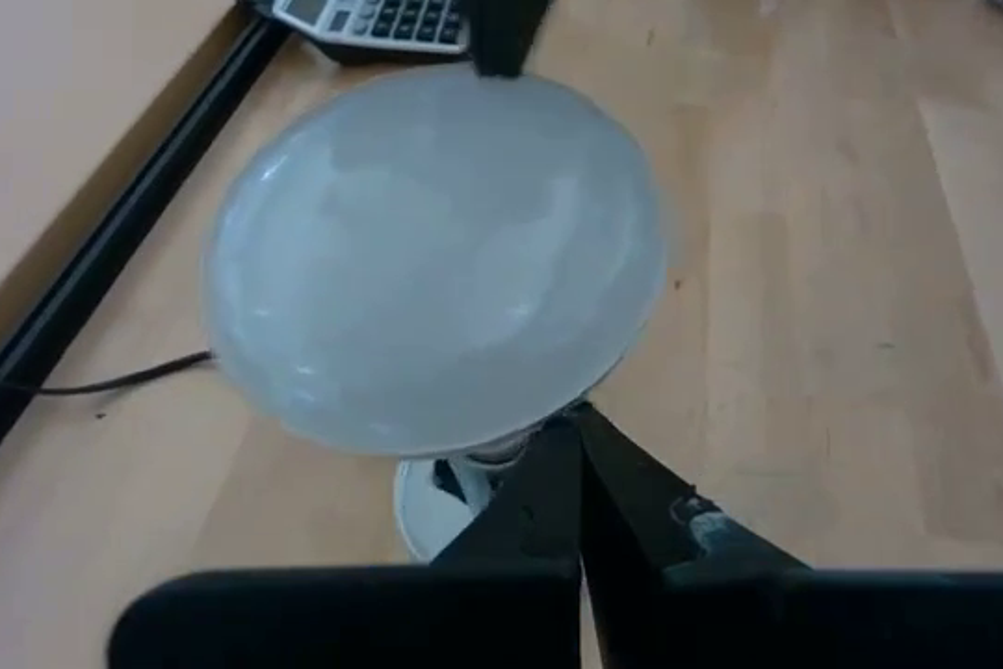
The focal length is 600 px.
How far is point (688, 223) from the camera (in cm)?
34.0
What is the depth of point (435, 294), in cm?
11.1
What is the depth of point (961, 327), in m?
0.288
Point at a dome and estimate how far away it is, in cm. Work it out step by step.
Pixel: (435, 261)
Opposite edges: (283, 418), (588, 101)
Span in the image = sqrt((588 - 283)^2 + (418 - 101)^2) = 440 px
Physical span ≈ 8.6 cm
Depth = focal length * physical span / span in the image = 600 * 8.6 / 440 = 11.7 cm
